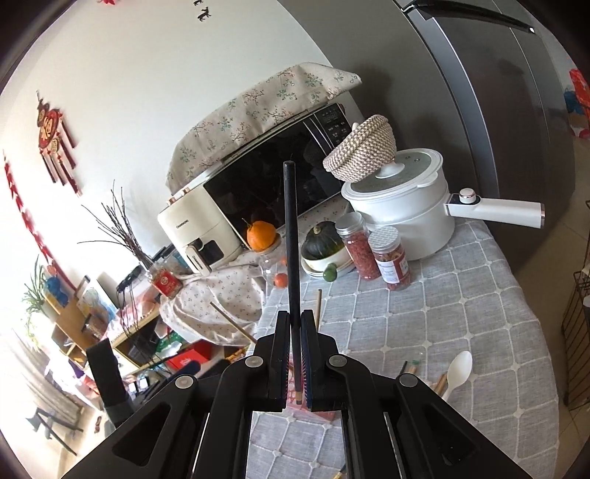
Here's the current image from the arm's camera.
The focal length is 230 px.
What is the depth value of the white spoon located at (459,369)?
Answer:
0.231 m
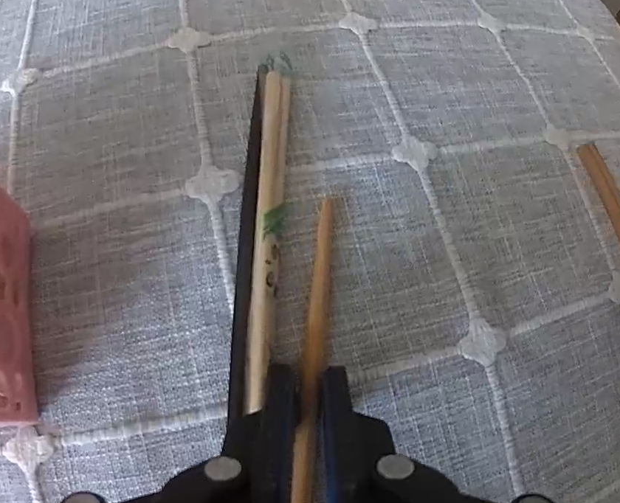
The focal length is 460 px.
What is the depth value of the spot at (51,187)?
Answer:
0.135 m
